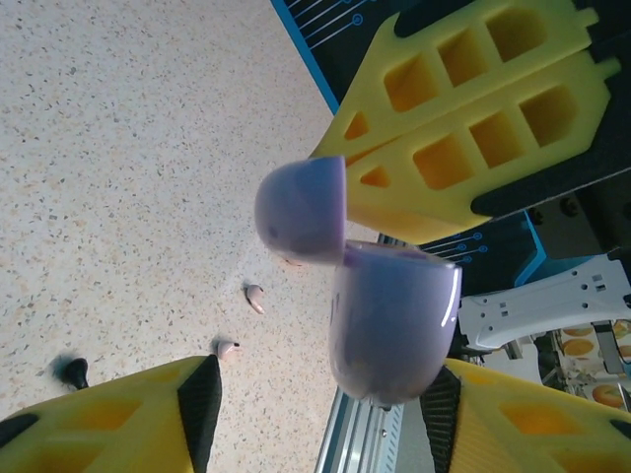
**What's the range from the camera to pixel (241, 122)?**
0.447 metres

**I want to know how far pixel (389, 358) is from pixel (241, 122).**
0.423 metres

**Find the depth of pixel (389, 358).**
0.066 metres

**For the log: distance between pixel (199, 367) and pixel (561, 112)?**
0.093 metres

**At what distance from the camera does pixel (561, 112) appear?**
0.079 metres

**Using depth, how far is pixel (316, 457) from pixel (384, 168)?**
0.407 metres

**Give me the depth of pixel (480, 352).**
0.493 metres

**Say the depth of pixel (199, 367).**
0.082 metres

